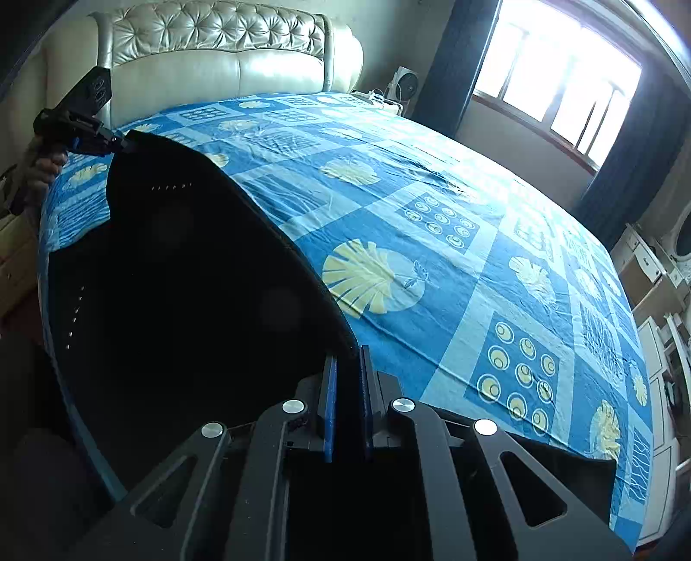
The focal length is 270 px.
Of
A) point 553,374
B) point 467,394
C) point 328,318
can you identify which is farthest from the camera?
point 553,374

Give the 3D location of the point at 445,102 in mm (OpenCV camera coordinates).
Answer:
(996, -1961, 2125)

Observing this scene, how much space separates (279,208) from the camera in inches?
14.31

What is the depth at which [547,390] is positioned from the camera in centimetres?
25.0

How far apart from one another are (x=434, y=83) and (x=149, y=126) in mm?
2700

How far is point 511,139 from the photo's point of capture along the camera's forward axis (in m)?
2.065

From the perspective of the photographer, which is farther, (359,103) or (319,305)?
(359,103)

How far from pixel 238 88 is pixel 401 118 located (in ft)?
2.908

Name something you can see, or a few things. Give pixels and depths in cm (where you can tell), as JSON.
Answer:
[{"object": "bed", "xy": [432, 225], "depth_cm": 44.5}, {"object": "pants", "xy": [182, 276]}, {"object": "tufted cream headboard", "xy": [216, 48]}]

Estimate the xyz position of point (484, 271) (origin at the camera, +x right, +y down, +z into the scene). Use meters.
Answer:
(0.215, -0.029, 0.385)

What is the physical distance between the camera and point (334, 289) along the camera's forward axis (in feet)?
0.935

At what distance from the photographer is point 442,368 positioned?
0.815ft

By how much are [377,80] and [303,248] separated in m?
2.468

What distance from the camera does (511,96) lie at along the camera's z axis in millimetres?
1868

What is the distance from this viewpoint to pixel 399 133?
911 millimetres

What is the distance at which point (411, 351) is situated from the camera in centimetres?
25.6

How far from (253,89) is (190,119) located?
0.490 metres

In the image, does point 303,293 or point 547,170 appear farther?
point 547,170
